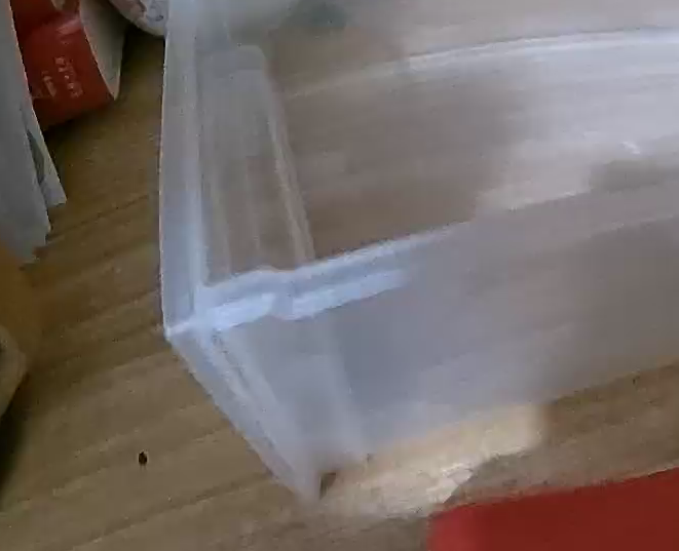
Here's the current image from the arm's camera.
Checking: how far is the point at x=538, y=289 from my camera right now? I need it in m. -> Its depth is about 0.094 meters.
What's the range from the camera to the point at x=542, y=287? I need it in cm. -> Maybe 9.3 centimeters.
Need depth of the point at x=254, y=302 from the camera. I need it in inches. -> About 3.1 inches from the camera.
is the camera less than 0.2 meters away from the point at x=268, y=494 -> Yes
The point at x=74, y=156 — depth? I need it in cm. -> The camera is 23.6 centimeters from the point at x=74, y=156.
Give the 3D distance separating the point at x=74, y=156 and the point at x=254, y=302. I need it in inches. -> ~7.6 inches
